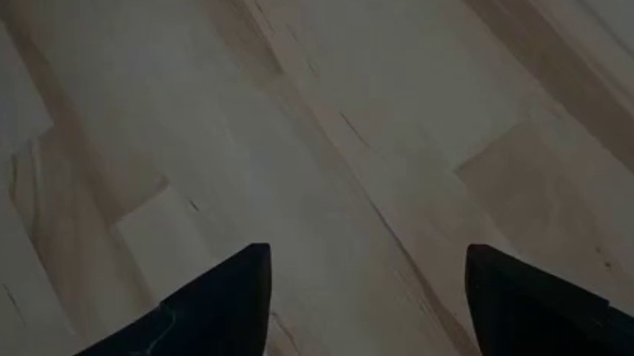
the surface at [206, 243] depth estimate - 28.0 centimeters
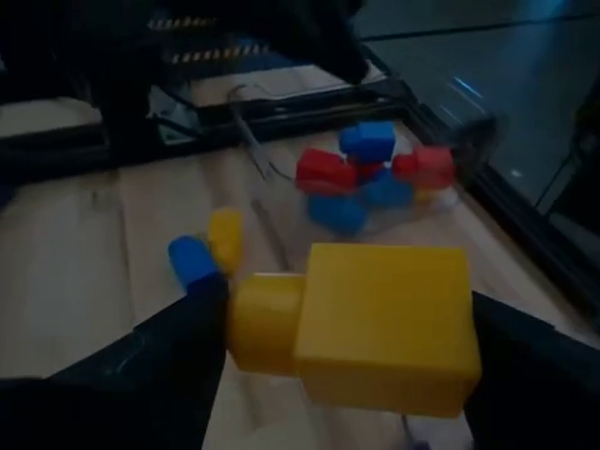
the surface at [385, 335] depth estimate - 8.2 centimeters
